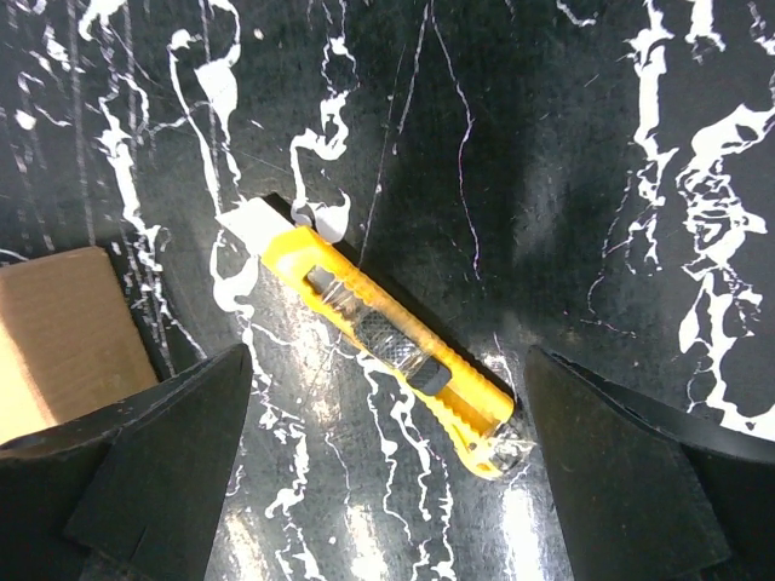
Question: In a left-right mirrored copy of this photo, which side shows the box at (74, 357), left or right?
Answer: Right.

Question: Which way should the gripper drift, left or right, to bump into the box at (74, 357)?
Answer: Left.

